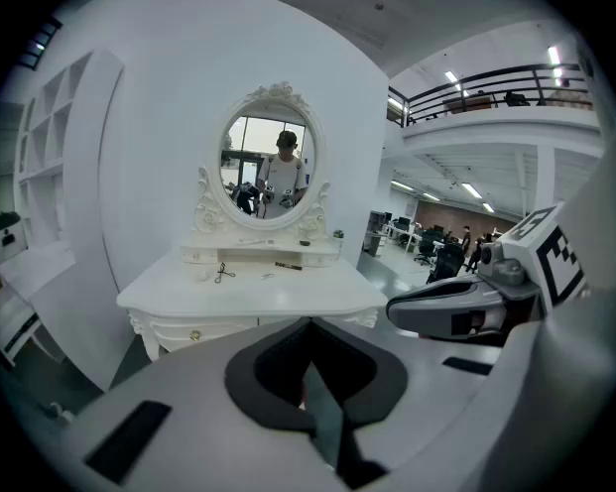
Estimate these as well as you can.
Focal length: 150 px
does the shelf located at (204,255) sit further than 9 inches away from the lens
yes

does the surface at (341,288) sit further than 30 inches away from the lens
no

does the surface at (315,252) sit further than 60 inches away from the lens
no

